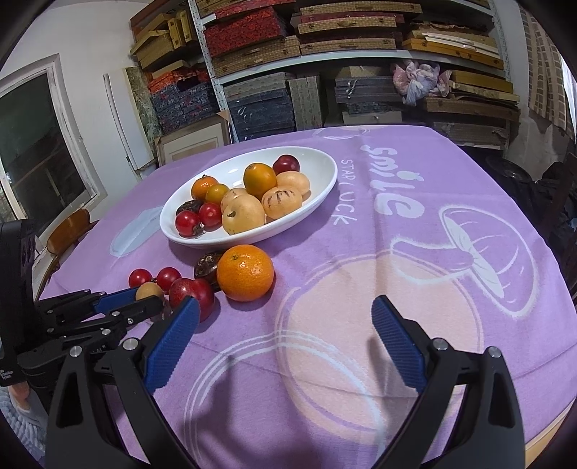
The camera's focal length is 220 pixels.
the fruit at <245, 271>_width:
4.6cm.
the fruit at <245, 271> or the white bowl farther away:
The white bowl.
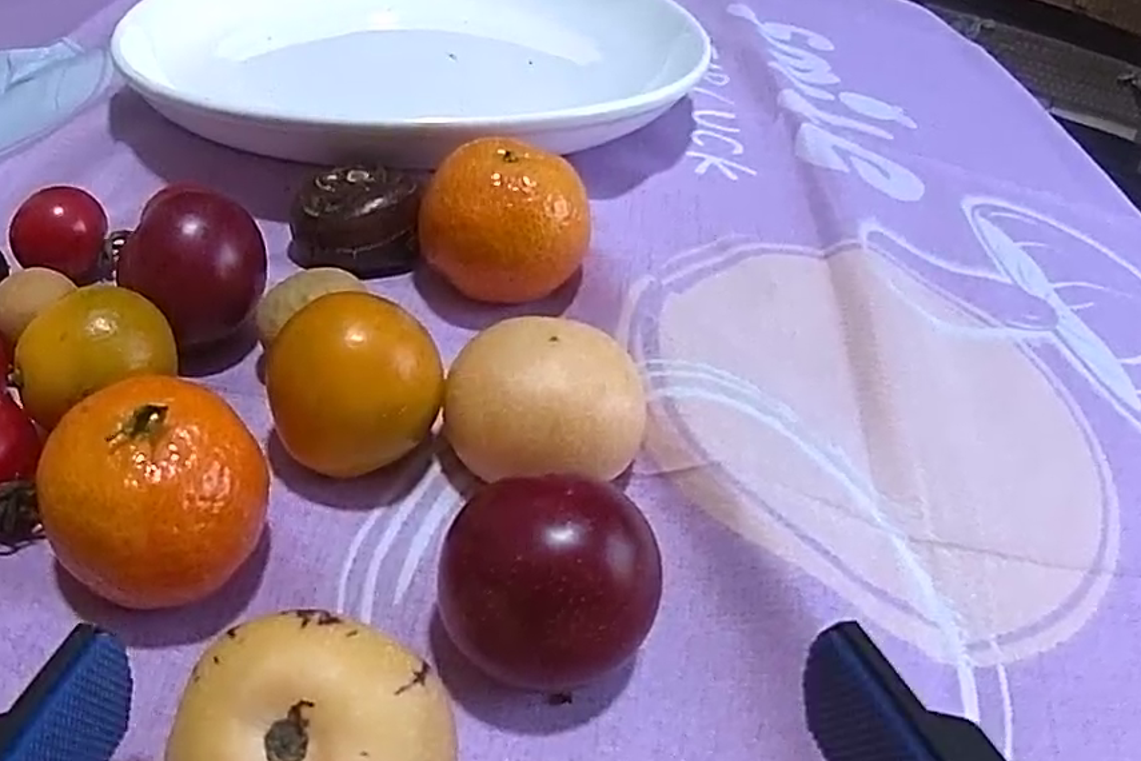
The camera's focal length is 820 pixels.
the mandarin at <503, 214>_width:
4.6cm.
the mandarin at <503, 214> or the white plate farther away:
The white plate.
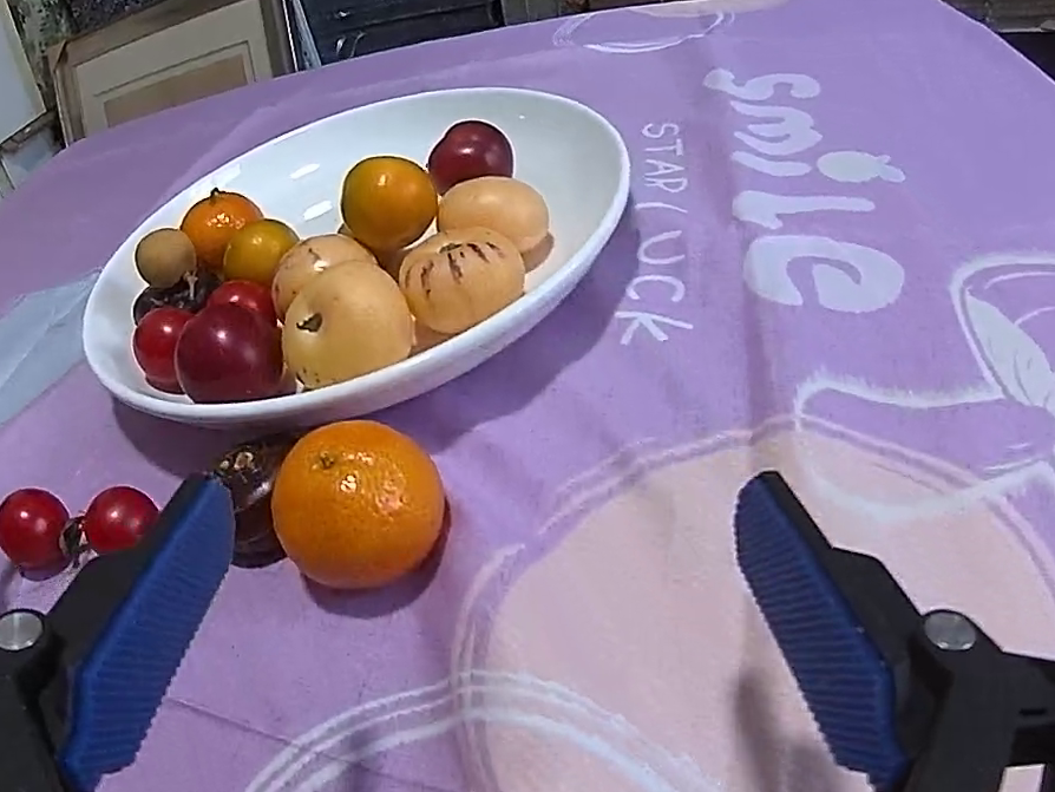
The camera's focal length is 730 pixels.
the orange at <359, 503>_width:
4.7cm.
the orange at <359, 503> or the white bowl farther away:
The white bowl.
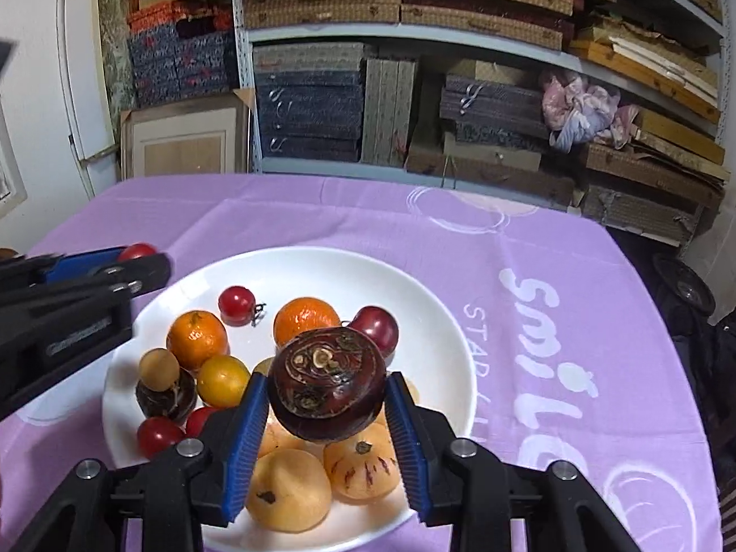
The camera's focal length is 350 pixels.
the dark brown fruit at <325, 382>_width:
3.9cm.
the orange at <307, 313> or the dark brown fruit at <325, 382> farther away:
The orange.
